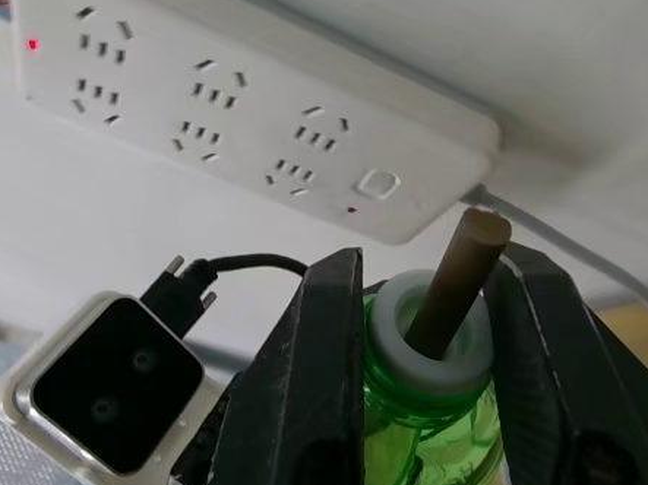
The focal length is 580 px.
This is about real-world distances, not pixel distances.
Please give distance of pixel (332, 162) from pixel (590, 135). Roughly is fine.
around 11 centimeters

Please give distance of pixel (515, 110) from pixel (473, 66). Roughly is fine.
around 3 centimeters

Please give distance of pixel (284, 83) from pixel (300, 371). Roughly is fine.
around 16 centimeters

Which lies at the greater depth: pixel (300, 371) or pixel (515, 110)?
pixel (515, 110)

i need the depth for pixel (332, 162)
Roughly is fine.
around 24 centimeters

